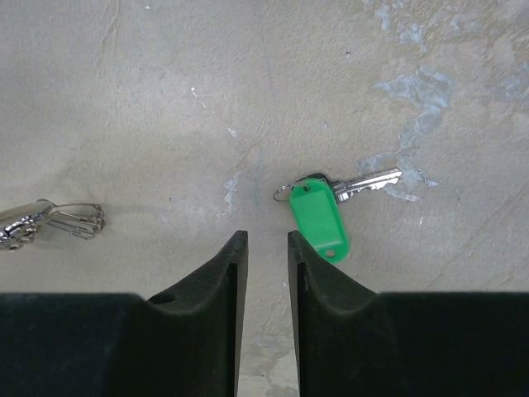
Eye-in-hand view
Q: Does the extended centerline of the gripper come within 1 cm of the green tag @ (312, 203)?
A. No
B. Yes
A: A.
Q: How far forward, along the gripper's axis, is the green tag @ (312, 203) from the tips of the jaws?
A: 21 mm
